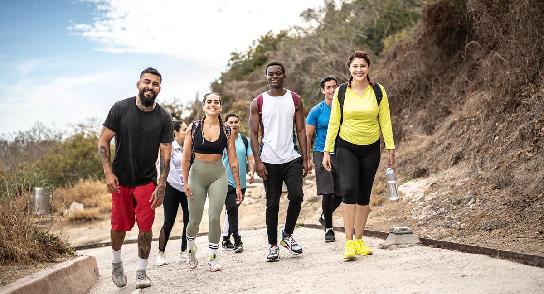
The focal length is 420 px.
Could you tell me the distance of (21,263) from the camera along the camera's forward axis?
468cm

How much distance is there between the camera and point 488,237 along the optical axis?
17.5 feet

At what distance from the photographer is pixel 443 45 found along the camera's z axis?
42.6 ft

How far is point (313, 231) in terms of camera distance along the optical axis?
7.94 meters

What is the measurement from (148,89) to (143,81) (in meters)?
0.12

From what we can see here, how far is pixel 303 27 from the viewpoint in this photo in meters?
27.8

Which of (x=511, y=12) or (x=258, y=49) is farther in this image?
(x=258, y=49)

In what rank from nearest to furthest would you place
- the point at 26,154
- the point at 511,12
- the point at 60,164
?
1. the point at 511,12
2. the point at 60,164
3. the point at 26,154

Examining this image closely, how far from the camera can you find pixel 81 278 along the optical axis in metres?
5.03

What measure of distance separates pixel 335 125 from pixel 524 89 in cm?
541

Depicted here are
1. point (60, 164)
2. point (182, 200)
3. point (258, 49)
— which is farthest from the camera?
point (258, 49)

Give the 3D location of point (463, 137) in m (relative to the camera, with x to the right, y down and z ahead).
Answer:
(4.49, -0.23, 9.71)

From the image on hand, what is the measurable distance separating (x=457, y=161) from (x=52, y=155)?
68.5 feet

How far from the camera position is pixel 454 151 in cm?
951

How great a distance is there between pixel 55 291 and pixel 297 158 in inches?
124

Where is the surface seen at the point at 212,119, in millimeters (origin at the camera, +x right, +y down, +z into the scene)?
(-819, -383, 5750)

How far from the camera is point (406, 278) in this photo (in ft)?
12.6

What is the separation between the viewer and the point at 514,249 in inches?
177

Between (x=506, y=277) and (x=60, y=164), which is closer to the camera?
(x=506, y=277)

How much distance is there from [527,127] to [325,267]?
538 cm

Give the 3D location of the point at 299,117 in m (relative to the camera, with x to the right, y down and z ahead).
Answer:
(0.37, -0.40, 5.64)

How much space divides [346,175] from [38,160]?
22.2 m

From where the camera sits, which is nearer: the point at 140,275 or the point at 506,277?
the point at 506,277
